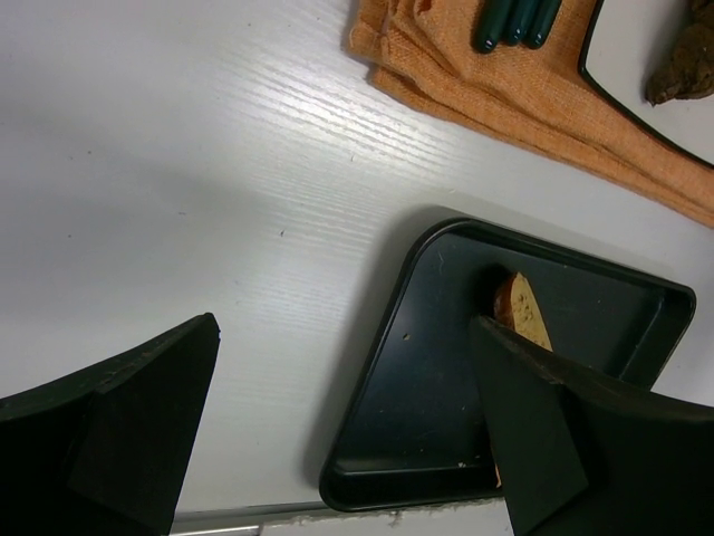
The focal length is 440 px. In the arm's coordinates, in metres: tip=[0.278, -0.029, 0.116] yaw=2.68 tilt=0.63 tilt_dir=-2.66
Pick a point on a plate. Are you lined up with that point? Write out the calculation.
Plate: pixel (633, 34)
Where the gripper would land, going straight down: (268, 233)
Gap right in the picture ≈ 0.231 m
Gap up in the picture ≈ 0.107 m
Picture right, in the arm's axes = (cos(yaw), sin(yaw)) = (cos(2.68), sin(2.68)) = (-0.895, 0.445)
Picture up, in the arm's axes = (-sin(yaw), cos(yaw)) = (-0.445, -0.895)
Move = gap right × picture right + gap up × picture up = 0.231 × (-0.895, 0.445) + 0.107 × (-0.445, -0.895) = (-0.254, 0.007) m
Goal = tip + move = (0.278, -0.029) + (-0.254, 0.007) = (0.024, -0.022) m
Distance to move = √((-0.254)² + 0.007²) = 0.254 m
Lined up (within 0.02 m)? 0.254 ≥ 0.02, so no
